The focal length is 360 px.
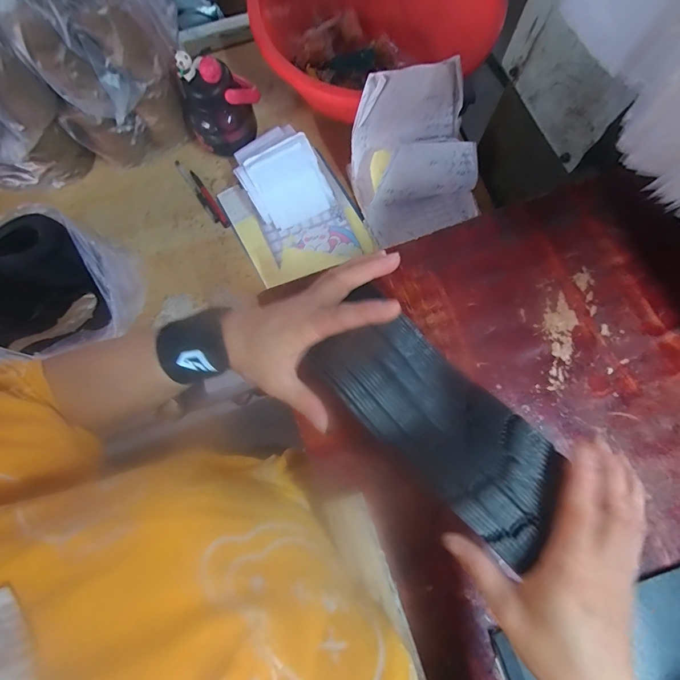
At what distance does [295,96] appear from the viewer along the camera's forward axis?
729 millimetres

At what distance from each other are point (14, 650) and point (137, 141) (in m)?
0.709

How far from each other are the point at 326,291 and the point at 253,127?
531 millimetres

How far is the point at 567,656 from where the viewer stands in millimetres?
196

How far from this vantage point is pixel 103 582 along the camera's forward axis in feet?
0.539

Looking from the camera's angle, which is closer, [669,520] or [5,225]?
[669,520]

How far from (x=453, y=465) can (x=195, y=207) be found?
62.5cm

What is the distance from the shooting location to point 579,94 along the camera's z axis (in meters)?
0.397

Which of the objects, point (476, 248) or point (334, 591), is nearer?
point (334, 591)

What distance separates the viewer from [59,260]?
52.0cm

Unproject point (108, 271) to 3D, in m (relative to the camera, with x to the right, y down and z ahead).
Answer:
(-0.346, -0.103, 0.534)

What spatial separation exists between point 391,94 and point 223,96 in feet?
0.854

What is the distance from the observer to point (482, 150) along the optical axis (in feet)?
2.079

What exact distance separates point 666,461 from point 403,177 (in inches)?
19.75

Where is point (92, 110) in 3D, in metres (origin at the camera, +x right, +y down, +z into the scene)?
(-0.376, -0.348, 0.544)

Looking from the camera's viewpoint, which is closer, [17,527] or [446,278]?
[17,527]

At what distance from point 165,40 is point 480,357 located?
0.644 m

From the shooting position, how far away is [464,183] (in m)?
0.607

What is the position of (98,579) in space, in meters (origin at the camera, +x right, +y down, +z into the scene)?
(-0.111, 0.110, 0.164)

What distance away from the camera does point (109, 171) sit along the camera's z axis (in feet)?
2.165

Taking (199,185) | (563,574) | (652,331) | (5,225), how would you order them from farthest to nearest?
(199,185), (5,225), (652,331), (563,574)

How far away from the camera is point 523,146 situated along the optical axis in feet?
1.979

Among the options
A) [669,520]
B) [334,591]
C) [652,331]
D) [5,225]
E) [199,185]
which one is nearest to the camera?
[334,591]
